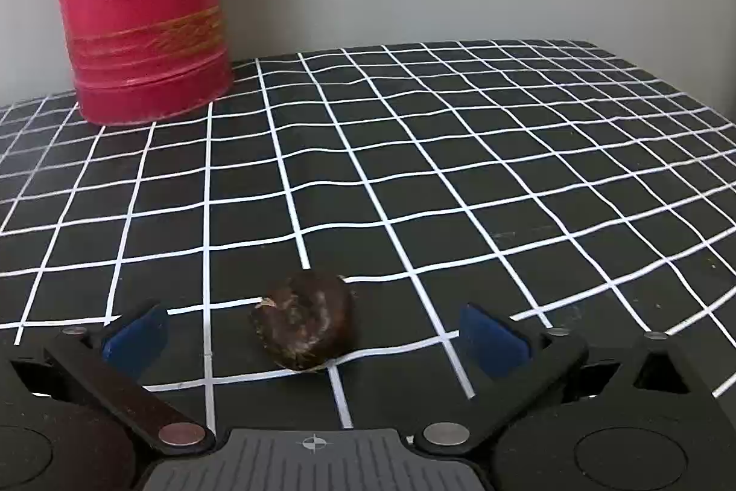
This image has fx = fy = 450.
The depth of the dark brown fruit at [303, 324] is 6in.
